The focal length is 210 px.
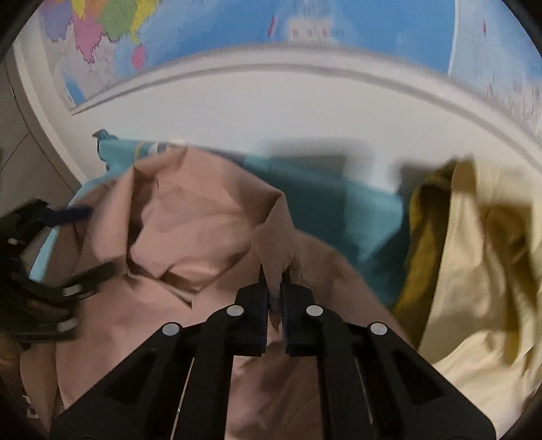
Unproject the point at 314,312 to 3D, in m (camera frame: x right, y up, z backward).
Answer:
(0.016, -0.033, -0.073)

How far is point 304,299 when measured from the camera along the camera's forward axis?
0.084 metres

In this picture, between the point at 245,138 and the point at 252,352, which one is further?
the point at 245,138

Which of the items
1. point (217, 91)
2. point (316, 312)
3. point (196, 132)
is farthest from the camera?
point (196, 132)

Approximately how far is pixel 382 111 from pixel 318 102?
0.043 metres

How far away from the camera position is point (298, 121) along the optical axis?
0.454ft

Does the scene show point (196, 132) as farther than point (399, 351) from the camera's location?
Yes

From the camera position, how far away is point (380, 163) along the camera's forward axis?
134 millimetres

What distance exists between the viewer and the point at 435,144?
9.8 cm

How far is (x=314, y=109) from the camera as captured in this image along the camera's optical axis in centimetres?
12.6

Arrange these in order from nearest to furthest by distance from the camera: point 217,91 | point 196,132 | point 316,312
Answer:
point 316,312 < point 217,91 < point 196,132

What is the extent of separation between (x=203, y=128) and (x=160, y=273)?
0.454ft

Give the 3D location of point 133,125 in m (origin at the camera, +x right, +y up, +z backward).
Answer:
(-0.189, 0.135, -0.218)

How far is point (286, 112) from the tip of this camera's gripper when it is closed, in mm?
118

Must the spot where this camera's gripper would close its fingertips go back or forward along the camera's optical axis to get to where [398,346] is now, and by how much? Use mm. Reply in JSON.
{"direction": "back", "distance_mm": 77}

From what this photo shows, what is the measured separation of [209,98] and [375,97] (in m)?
0.129

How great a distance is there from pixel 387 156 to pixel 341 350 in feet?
0.424

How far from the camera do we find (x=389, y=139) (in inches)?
4.57

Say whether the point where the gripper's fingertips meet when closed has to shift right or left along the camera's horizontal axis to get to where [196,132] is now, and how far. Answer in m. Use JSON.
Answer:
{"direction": "left", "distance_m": 0.075}

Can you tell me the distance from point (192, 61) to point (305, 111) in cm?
9.9

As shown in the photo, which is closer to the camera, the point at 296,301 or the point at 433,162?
the point at 296,301

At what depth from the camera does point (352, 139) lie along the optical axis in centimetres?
13.0

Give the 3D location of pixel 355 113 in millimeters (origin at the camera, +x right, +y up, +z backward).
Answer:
(55, 72, -115)

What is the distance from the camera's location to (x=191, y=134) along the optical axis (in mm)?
191

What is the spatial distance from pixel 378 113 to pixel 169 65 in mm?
172

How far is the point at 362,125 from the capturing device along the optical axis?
11.9cm

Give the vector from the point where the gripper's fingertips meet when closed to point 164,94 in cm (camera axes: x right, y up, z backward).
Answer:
(-10.8, 16.6, -3.0)
